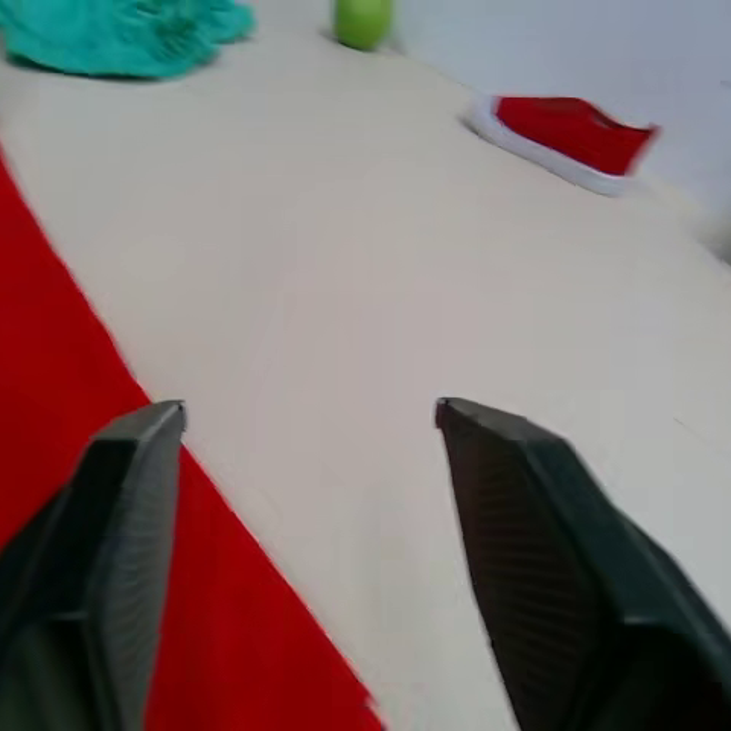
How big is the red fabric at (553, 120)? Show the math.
True size ≈ 13.5 cm
Edges: (498, 100), (641, 154)
Size in the image = √((641 − 498)² + (154 − 100)²) = 153 px
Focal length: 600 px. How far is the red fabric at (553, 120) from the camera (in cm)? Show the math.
Distance = focal length × true size / size in the image = 600 × 13.5 / 153 = 52.9 cm
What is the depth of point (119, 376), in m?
0.224
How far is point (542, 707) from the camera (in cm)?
6.7
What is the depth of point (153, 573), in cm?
7.5
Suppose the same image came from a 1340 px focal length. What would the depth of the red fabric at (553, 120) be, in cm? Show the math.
Distance = focal length × true size / size in the image = 1340 × 13.5 / 153 = 118.2 cm
